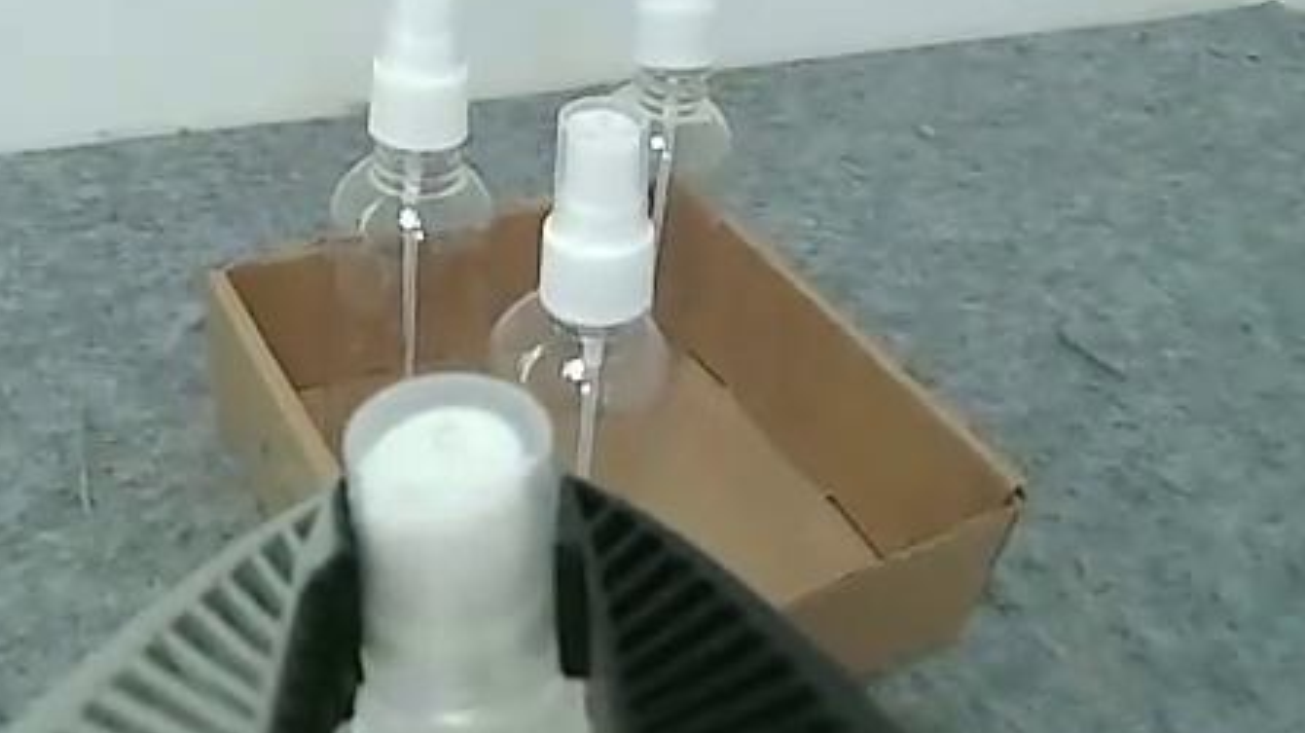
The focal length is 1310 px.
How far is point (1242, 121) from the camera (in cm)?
58.9
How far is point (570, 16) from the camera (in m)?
0.536
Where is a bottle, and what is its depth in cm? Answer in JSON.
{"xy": [410, 214], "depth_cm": 30.6}
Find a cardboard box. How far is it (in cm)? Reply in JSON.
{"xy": [824, 477], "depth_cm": 37.1}
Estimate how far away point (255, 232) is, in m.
0.443
